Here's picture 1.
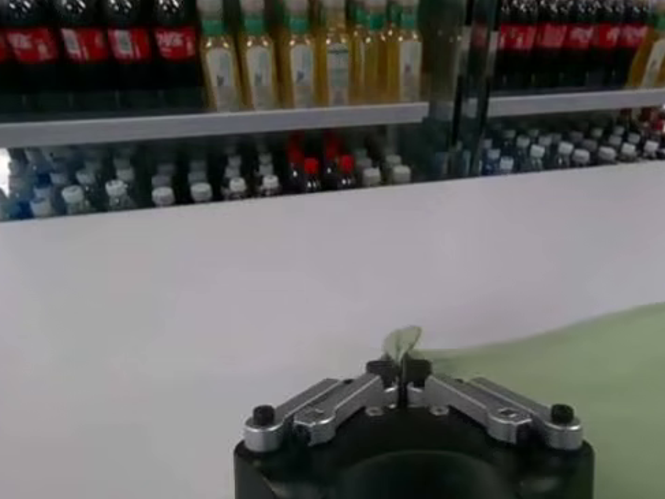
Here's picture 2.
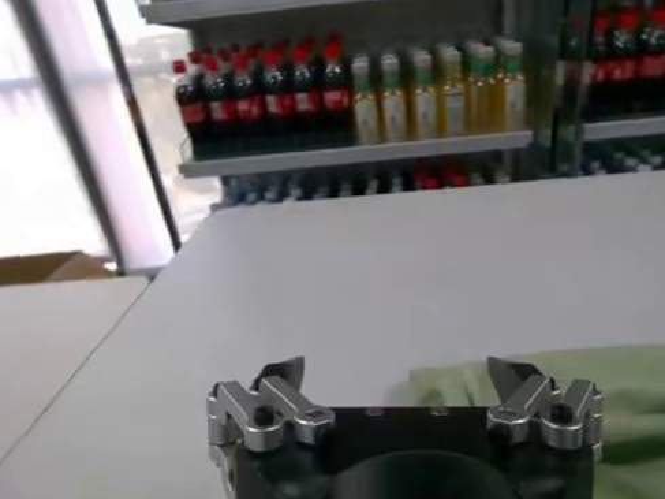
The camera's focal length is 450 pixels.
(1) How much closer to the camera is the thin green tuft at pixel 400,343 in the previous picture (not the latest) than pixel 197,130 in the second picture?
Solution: 91.2 centimetres
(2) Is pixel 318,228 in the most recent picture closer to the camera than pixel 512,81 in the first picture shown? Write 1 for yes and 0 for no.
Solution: 1
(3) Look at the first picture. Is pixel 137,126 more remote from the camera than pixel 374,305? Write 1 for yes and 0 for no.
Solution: 1
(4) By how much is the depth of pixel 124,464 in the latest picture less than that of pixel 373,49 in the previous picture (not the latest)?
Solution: 57.5 centimetres
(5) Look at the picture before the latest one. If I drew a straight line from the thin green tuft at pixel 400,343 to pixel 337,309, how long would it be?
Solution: 4.8 centimetres
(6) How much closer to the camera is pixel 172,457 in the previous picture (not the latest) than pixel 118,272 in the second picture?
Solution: 190.3 centimetres
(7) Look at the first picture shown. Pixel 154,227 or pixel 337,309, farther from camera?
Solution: Pixel 154,227
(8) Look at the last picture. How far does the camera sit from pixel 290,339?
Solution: 37.9 centimetres
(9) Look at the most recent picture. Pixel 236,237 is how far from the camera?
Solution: 57.0 centimetres
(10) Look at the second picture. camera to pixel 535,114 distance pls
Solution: 104.2 centimetres
